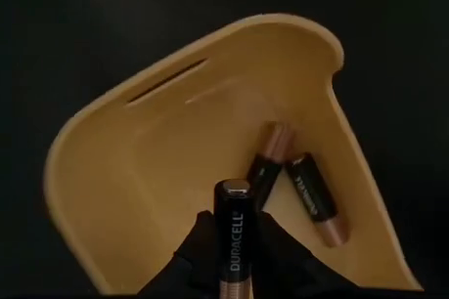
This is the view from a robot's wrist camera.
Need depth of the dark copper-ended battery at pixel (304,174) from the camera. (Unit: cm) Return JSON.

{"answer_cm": 15.5}

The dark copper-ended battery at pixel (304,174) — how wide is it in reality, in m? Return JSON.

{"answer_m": 0.014}

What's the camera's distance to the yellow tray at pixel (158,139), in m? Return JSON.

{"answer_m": 0.160}

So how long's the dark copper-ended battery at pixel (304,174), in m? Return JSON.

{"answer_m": 0.048}

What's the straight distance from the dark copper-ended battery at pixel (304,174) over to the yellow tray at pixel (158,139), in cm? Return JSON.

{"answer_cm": 7.4}

